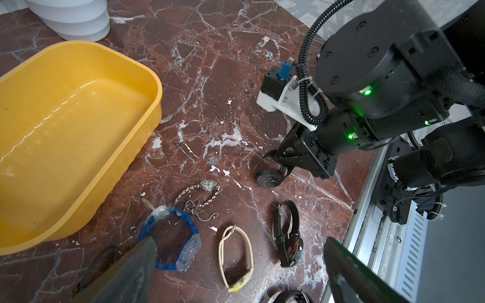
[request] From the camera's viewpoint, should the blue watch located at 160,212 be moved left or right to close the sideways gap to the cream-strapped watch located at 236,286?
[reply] Right.
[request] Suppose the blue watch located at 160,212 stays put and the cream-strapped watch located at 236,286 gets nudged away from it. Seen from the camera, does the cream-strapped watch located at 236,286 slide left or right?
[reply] Right.
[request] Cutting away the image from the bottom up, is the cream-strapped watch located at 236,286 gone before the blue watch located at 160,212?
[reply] Yes.
